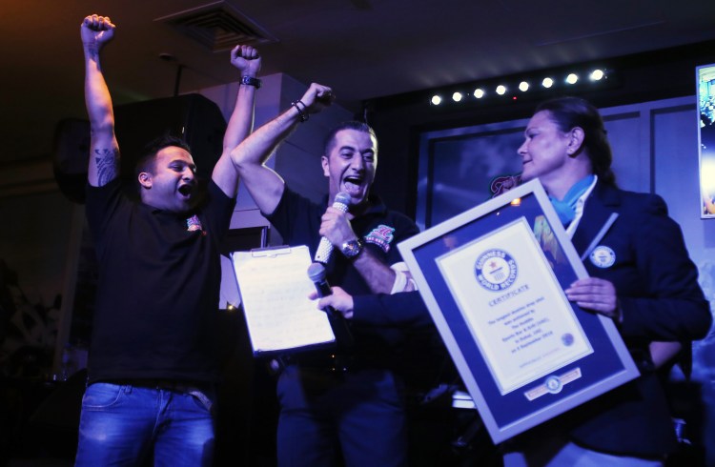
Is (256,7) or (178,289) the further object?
(256,7)

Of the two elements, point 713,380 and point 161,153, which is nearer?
point 161,153

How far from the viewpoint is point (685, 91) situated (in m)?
4.20

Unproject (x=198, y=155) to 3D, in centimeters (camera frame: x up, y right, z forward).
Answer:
(50, -102, 418)

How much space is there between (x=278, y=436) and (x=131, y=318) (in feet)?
2.07

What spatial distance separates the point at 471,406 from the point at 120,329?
180 cm

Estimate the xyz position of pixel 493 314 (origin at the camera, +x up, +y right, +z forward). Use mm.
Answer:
(-173, 288, 1375)

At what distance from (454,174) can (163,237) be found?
3.20 metres

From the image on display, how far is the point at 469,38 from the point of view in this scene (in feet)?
13.9

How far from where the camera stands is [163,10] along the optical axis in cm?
404

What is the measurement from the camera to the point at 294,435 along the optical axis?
1.96 metres

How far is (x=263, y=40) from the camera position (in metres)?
4.34

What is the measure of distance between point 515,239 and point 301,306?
0.73 metres

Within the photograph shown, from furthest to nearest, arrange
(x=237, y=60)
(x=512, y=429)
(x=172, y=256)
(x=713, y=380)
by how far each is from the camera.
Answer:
(x=713, y=380), (x=237, y=60), (x=172, y=256), (x=512, y=429)

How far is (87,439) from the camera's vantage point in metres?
2.04

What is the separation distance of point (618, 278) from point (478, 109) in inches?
143

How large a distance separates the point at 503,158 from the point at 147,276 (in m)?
3.30

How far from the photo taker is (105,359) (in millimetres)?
2111

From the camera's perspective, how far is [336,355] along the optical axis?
201 cm

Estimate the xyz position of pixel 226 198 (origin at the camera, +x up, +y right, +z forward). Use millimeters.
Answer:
(136, -511, 2525)

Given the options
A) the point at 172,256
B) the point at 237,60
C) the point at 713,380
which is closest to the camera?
the point at 172,256

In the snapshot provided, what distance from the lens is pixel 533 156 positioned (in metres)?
1.69

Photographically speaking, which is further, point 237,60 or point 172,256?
point 237,60
